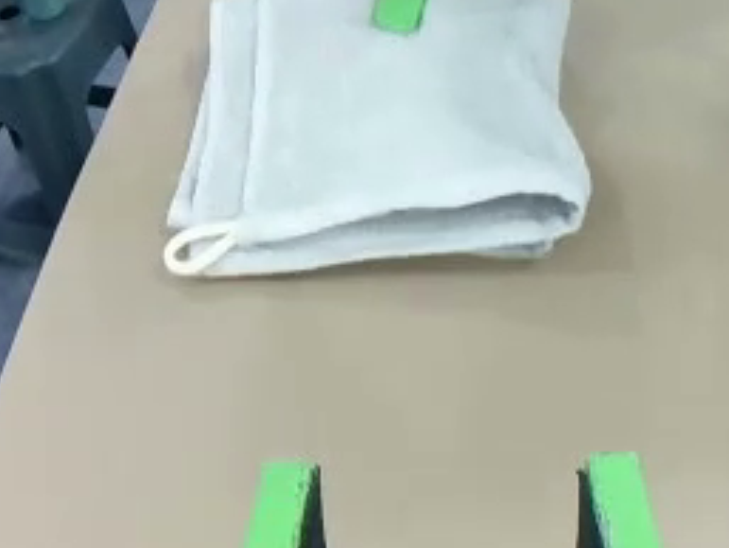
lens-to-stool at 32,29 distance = 135.7 centimetres.
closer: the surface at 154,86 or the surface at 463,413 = The surface at 463,413.
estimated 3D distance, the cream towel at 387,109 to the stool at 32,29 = 101.0 centimetres.
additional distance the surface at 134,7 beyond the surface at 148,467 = 164.7 centimetres.
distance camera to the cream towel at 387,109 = 50.2 centimetres.
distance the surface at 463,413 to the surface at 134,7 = 182.2 centimetres.
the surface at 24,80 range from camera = 130.5 centimetres.
